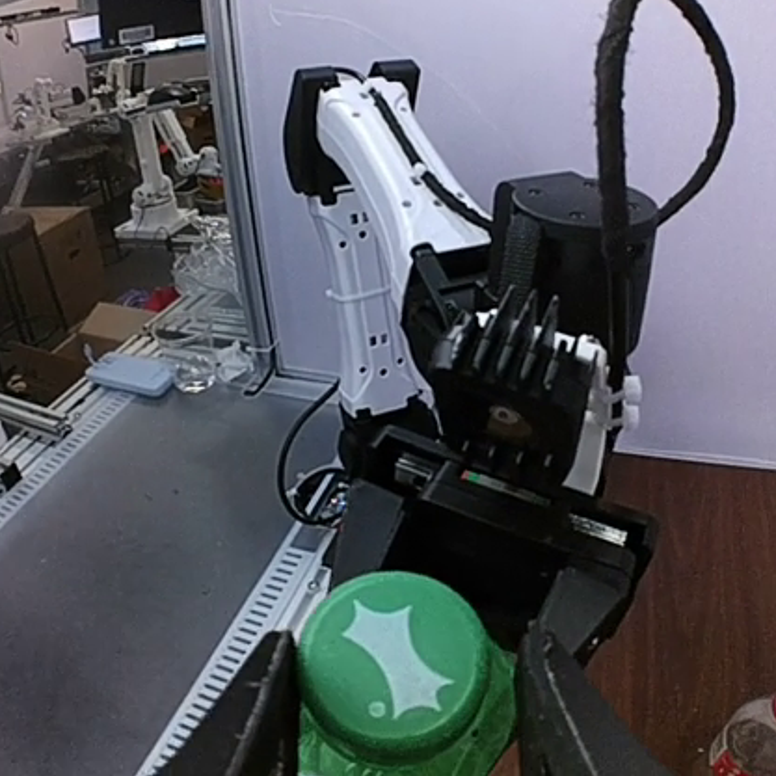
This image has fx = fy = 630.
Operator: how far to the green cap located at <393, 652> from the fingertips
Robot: The fingertips are 0.3 inches from the green cap located at <393, 652>.
